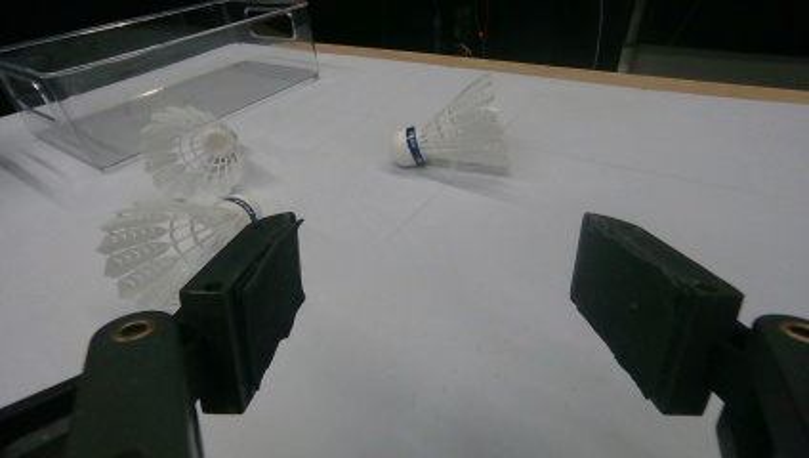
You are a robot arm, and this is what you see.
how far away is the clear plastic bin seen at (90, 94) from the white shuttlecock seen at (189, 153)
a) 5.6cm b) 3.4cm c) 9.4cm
c)
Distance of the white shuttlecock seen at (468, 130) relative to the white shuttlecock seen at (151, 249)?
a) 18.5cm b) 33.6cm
a)
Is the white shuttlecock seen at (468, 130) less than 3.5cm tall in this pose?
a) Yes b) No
b)
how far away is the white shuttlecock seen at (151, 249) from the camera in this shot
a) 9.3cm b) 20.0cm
b)
